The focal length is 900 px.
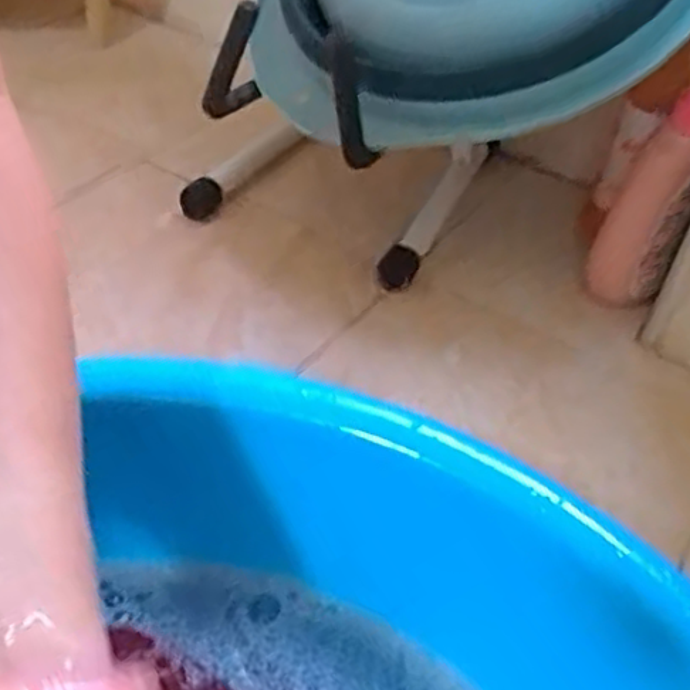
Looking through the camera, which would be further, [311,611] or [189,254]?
[189,254]

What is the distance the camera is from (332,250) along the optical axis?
2.603ft

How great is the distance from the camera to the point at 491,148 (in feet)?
3.05

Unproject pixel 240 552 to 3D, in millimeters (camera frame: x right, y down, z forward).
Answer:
(-52, 104, 439)

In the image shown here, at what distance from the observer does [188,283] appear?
765mm

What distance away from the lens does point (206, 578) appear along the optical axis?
0.44 meters

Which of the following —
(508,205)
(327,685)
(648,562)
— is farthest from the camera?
(508,205)

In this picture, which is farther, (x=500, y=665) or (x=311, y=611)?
(x=311, y=611)

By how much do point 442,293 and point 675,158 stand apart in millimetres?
213

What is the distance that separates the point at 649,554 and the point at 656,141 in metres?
0.49

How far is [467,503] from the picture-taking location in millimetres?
388

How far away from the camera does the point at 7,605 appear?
254 mm

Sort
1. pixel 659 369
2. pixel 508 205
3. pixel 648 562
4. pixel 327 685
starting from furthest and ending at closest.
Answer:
pixel 508 205, pixel 659 369, pixel 327 685, pixel 648 562

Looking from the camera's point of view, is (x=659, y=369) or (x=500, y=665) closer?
(x=500, y=665)

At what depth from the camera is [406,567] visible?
0.41m

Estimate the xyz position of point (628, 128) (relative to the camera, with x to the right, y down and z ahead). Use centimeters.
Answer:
(24.3, -18.4, 79.3)

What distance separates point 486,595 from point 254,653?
0.11m

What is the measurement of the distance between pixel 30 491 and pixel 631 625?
0.23 metres

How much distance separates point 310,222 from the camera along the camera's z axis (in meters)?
0.83

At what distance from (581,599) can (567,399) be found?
347 mm

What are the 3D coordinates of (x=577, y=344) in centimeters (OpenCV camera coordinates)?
(18.9, 0.1, 74.2)

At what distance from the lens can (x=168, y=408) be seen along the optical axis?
43.2 cm

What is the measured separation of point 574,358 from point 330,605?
0.37 m
